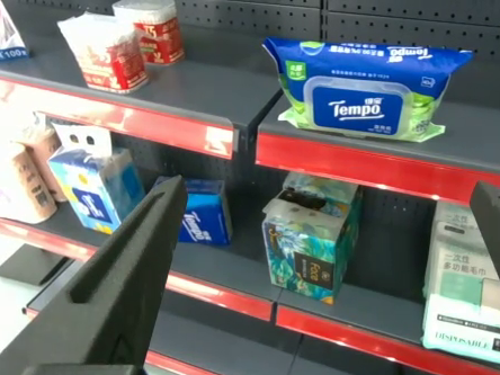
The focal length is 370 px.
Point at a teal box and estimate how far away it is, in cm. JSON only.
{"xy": [99, 181], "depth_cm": 68.4}
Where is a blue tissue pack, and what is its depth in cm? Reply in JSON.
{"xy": [207, 220], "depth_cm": 72.1}
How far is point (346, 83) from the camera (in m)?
0.366
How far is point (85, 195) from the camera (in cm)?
72.9
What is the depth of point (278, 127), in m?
0.429
